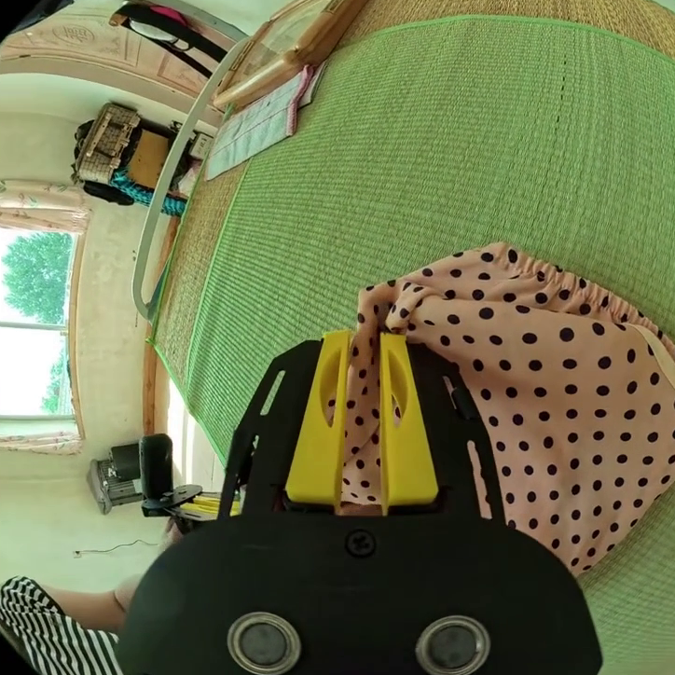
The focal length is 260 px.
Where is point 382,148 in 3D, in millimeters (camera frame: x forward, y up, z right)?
(241, 207, 45)

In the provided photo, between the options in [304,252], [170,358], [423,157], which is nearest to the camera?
[423,157]

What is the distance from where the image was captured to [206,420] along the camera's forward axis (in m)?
0.449

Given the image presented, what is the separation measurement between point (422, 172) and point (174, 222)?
9.522ft

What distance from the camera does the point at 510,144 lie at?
0.157 meters

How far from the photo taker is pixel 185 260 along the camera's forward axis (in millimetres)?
579

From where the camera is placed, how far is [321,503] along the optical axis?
0.058 metres

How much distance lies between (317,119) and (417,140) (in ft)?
0.631

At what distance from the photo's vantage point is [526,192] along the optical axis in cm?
15.4

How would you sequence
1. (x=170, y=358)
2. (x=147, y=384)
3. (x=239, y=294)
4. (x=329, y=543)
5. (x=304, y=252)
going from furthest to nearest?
(x=147, y=384), (x=170, y=358), (x=239, y=294), (x=304, y=252), (x=329, y=543)

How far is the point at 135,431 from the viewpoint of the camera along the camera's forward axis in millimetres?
2975

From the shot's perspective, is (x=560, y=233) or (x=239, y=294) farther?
(x=239, y=294)

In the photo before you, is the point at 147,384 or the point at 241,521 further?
the point at 147,384

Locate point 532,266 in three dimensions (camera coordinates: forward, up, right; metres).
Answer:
(0.141, 0.049, 0.130)

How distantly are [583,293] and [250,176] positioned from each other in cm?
50.9

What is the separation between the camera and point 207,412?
1.467ft

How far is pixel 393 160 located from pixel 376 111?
0.307 feet

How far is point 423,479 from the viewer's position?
0.061m

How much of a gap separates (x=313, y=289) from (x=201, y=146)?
6.541 ft

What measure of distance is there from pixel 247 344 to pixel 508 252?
34.0cm

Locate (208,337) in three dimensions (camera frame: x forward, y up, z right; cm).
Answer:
(45.3, 0.1, -23.8)

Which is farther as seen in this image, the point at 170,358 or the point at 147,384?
the point at 147,384

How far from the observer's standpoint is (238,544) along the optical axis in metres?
0.044
